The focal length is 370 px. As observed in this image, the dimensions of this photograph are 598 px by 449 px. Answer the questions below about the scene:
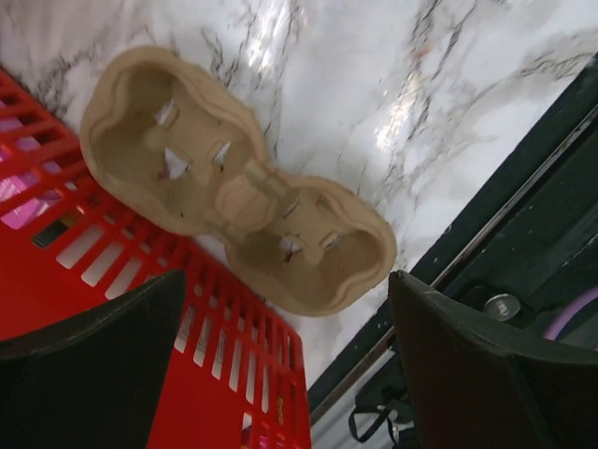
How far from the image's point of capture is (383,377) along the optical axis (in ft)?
1.24

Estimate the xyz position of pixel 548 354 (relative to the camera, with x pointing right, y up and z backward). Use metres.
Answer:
(0.042, -0.021, -0.061)

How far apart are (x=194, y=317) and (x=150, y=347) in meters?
0.14

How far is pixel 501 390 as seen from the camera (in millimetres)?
65

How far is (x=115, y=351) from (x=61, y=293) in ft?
0.36

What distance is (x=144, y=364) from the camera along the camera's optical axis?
0.356ft

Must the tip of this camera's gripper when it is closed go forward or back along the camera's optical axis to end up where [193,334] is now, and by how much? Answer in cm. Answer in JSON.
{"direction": "forward", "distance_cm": 8.3}

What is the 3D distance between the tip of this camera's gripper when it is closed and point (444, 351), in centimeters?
7.3

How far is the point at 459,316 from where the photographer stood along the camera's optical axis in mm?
93

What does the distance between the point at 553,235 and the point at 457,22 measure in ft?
0.58

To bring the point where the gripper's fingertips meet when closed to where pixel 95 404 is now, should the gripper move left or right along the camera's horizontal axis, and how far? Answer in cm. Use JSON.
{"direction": "left", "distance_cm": 4.1}

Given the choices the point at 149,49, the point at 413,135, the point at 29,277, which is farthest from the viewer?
the point at 413,135

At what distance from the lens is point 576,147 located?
0.815 ft

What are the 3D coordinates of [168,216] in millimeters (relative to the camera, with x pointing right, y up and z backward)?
(-90, 8, -247)

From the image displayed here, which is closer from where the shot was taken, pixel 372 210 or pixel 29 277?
pixel 29 277

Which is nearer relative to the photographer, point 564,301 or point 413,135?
point 413,135

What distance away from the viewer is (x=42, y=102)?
0.26 meters

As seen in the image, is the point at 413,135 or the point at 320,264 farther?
the point at 320,264

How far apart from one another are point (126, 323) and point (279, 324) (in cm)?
23.8

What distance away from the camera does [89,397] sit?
8.1 centimetres

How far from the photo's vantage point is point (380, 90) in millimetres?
236

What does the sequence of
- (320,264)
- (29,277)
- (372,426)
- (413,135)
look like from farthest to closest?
(372,426) > (320,264) > (413,135) > (29,277)

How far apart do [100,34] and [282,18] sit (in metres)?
0.12

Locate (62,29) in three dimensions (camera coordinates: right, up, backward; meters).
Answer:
(-0.152, 0.127, -0.230)

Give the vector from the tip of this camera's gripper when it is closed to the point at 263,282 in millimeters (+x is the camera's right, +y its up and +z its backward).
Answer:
(-21, -20, -121)

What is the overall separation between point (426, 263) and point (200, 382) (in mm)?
198

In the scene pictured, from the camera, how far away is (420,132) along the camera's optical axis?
0.25 metres
